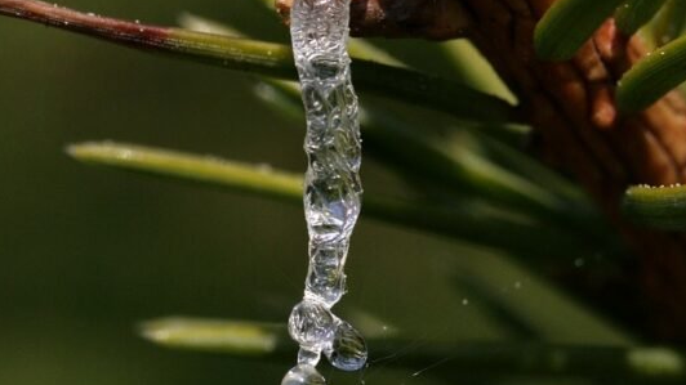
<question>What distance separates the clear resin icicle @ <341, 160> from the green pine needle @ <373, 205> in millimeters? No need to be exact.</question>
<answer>~10 mm</answer>
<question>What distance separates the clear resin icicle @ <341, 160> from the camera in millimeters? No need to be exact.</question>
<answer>~61 mm</answer>
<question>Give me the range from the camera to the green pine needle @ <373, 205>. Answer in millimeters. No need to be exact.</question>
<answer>~72 mm</answer>
